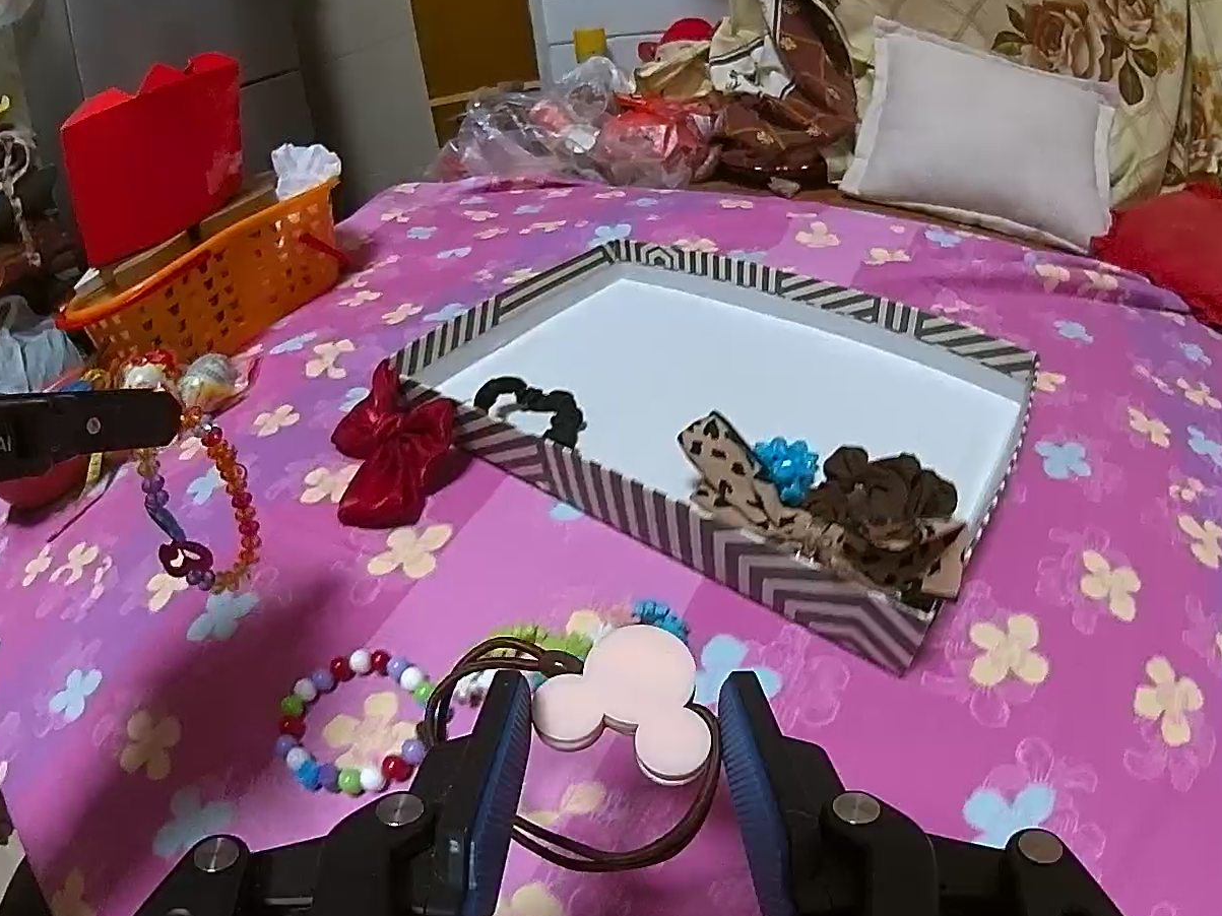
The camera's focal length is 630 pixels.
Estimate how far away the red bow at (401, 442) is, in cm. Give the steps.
Actual size ≈ 8.2 cm
Endpoints: (346, 525), (434, 393)
Apparent size = √((434 - 346)² + (525 - 393)²) = 159 px
Depth = focal length · actual size / apparent size = 630 · 8.2 / 159 = 32.5 cm
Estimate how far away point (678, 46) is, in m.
0.86
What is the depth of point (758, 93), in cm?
76.0
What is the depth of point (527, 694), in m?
0.12
